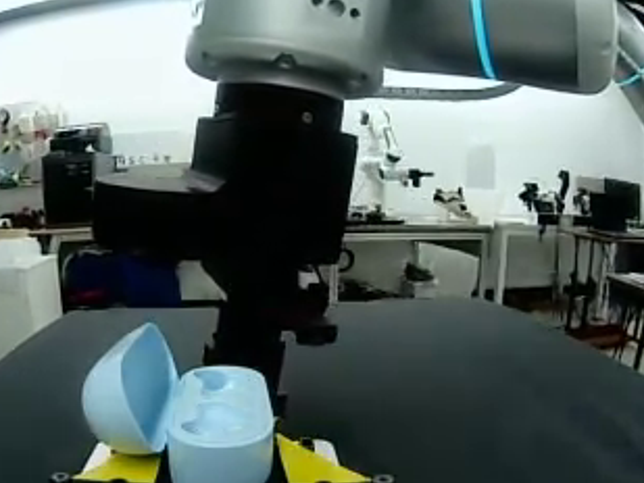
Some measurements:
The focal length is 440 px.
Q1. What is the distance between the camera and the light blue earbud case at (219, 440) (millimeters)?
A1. 87

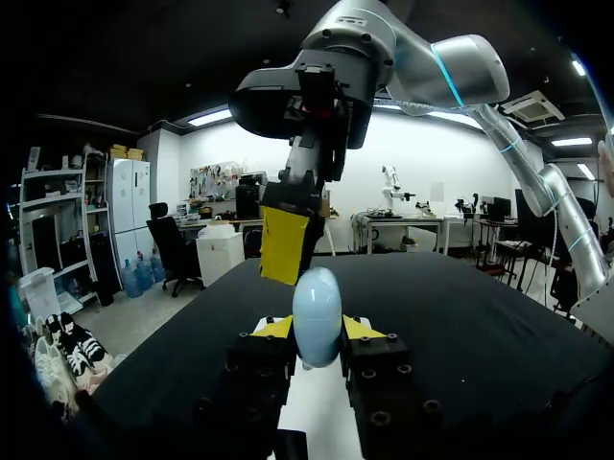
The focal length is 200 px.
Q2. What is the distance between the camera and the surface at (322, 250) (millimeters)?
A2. 3164

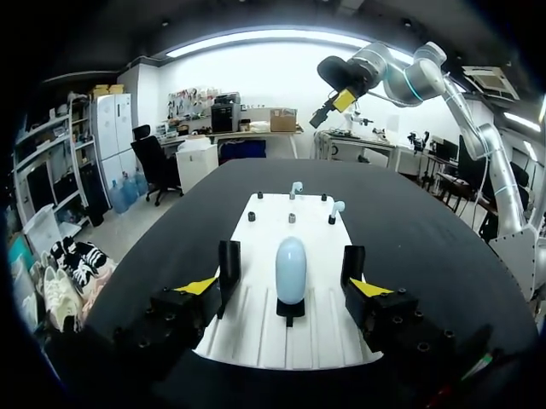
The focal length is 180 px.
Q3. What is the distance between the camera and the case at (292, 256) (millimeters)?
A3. 124

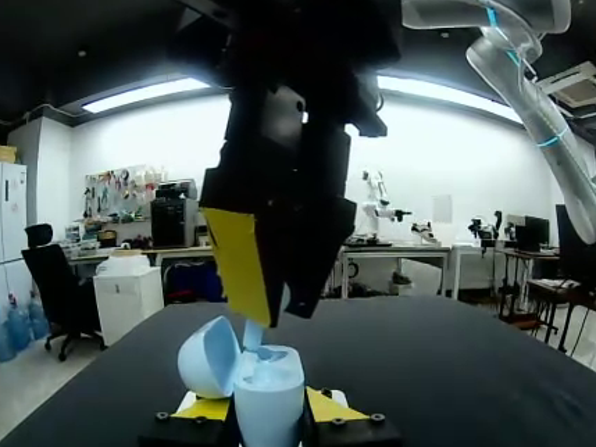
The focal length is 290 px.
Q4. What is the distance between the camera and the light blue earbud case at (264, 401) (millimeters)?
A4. 79

